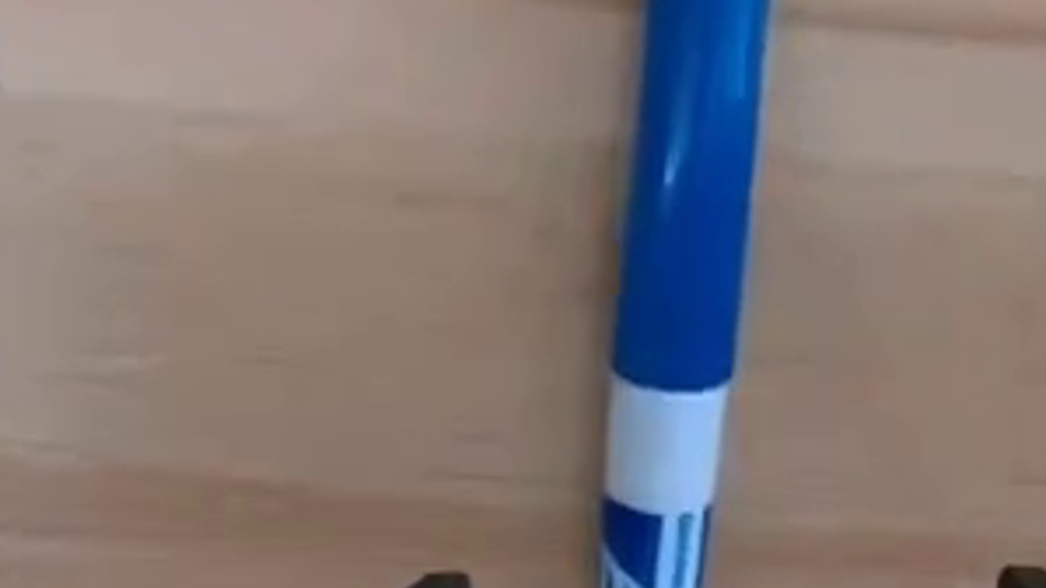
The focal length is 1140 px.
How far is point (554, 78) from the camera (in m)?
0.108
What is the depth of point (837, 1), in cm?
10.8
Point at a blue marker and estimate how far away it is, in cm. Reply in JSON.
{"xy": [694, 127], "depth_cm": 10.3}
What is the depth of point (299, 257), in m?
0.112
